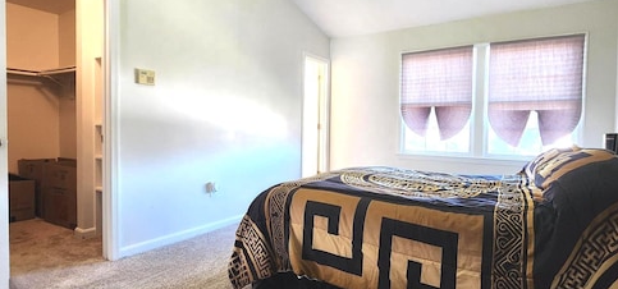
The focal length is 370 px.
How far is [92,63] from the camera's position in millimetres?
3267

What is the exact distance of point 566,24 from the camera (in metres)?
3.55

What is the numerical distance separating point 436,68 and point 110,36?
3367mm

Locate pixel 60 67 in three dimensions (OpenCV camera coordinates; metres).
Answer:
(-3.12, -0.98, 4.69)

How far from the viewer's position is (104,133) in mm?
2741

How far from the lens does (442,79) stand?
4.27 m

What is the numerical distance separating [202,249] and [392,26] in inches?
131

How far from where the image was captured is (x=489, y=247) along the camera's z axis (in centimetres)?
143

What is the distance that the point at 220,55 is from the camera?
350 cm

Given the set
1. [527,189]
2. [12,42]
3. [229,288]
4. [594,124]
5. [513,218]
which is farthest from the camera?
[12,42]

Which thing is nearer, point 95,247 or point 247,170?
point 95,247

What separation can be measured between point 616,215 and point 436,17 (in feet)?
11.0

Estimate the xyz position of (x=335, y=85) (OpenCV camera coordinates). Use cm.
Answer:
(37, -82, 505)

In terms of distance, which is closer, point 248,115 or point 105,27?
point 105,27

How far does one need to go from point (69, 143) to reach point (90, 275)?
2.74 meters

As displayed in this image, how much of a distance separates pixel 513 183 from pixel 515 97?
81.7 inches

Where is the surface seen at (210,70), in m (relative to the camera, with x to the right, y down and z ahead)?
(-0.91, -0.68, 3.41)

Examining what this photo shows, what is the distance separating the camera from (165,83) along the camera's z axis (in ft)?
10.0

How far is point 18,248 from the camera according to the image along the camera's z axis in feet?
9.78

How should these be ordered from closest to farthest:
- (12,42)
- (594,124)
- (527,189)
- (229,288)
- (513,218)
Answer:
1. (513,218)
2. (527,189)
3. (229,288)
4. (594,124)
5. (12,42)

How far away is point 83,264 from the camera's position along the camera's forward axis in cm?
268

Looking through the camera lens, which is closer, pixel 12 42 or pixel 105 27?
pixel 105 27

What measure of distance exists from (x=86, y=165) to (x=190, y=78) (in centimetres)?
124
